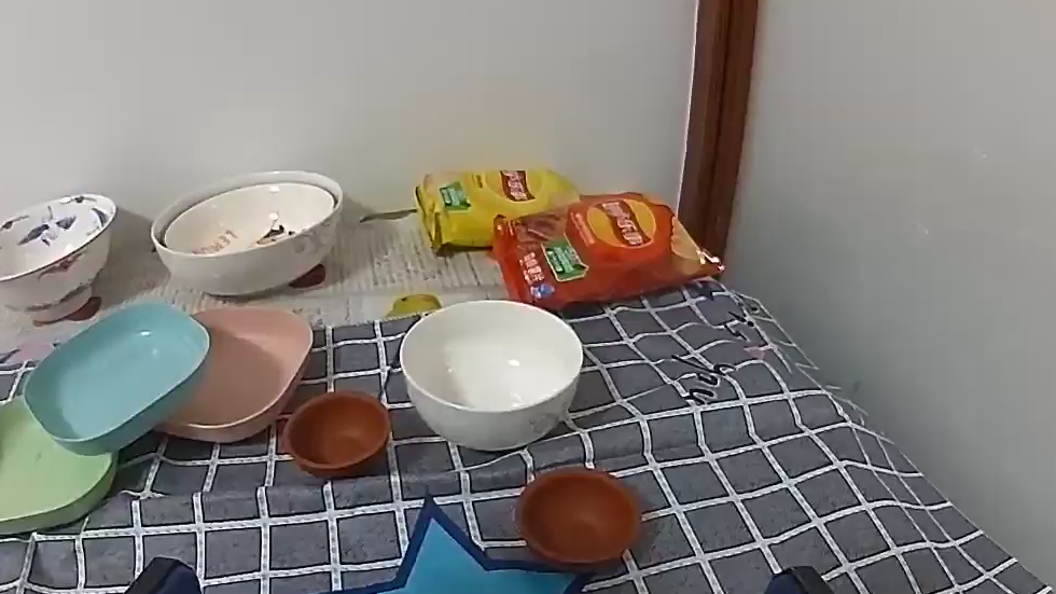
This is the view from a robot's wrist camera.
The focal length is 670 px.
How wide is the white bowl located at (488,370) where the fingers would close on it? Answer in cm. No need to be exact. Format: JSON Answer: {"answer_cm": 12}
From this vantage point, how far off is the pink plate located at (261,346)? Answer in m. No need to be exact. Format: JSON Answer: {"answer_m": 0.53}
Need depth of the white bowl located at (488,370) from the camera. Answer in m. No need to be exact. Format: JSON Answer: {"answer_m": 0.49}
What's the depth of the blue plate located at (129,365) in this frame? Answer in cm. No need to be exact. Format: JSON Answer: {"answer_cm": 47}
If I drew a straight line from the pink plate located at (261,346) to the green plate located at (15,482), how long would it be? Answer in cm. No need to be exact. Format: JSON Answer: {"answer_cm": 23}
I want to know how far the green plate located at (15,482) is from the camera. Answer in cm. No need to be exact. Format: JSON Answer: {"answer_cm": 41}
